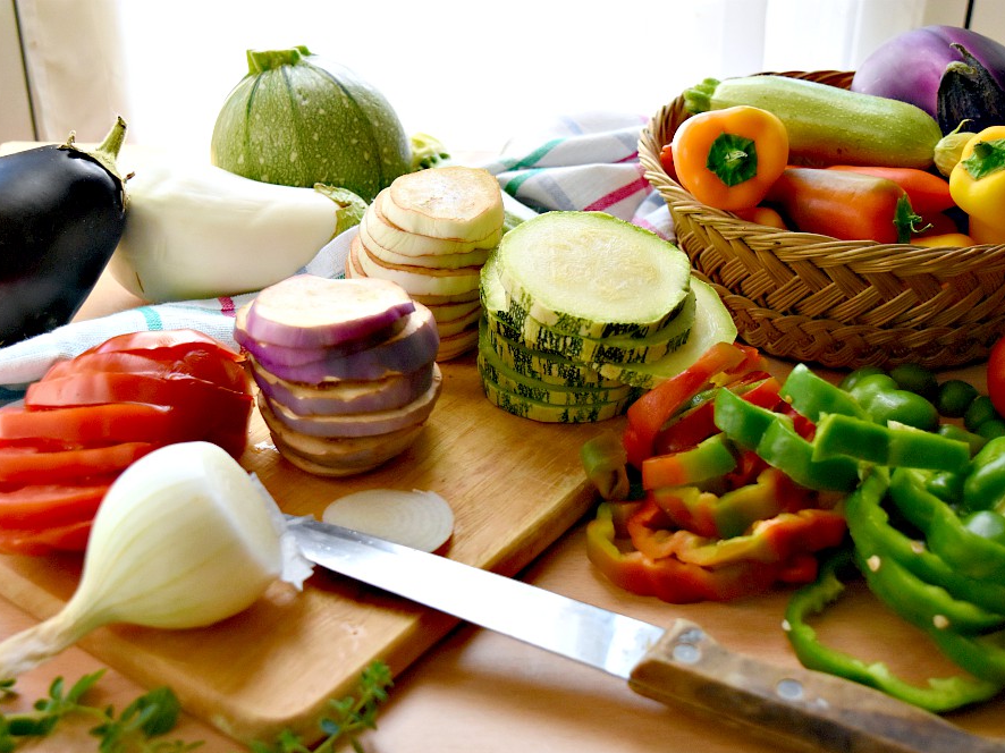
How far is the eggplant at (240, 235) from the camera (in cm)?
77.6
